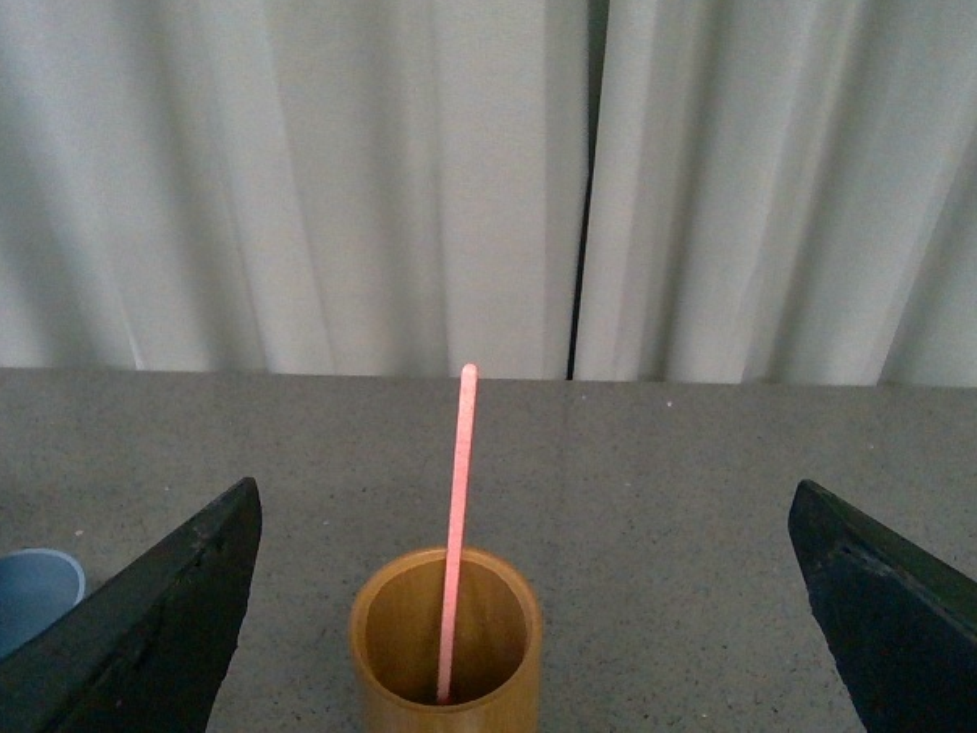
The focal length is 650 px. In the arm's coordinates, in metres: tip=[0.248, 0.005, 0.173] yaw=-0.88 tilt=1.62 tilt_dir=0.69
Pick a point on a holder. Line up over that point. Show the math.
Holder: at (494, 648)
Where the gripper would land: below the picture
Gap right in the picture ≈ 0.002 m
Gap up in the picture ≈ 0.127 m
Picture right, in the arm's axes = (cos(yaw), sin(yaw)) = (cos(-0.88), sin(-0.88)) = (0.637, -0.771)
Picture up, in the arm's axes = (-sin(yaw), cos(yaw)) = (0.771, 0.637)
Move = gap right * picture right + gap up * picture up = 0.002 * (0.637, -0.771) + 0.127 * (0.771, 0.637) = (0.099, 0.079) m
Goal = tip + move = (0.248, 0.005) + (0.099, 0.079) = (0.347, 0.084) m
Length of the move = sqrt(0.099^2 + 0.079^2) = 0.127 m
Already lined up (within 0.02 m)? 0.127 >= 0.02, so no
